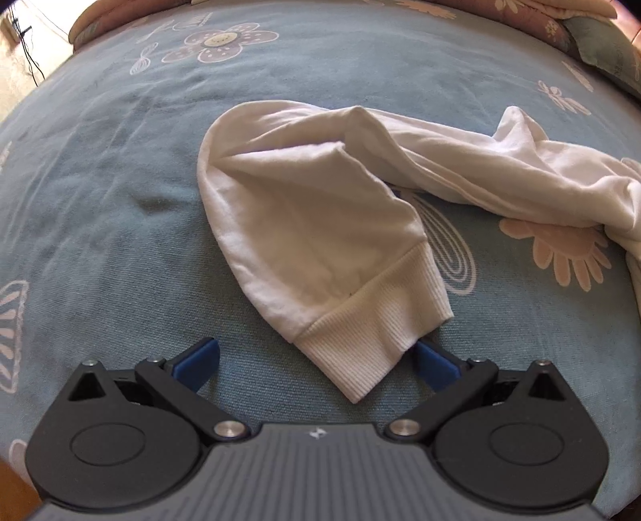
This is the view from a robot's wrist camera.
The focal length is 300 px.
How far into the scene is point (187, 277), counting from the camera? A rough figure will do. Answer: Close to 7 in.
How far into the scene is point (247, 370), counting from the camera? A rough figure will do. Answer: Close to 6 in.
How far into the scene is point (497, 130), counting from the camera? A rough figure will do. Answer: Close to 9 in.
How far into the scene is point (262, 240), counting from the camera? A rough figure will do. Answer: Close to 7 in.
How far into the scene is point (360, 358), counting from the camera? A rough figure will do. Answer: Close to 6 in.
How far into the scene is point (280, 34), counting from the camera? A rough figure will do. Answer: Close to 13 in.
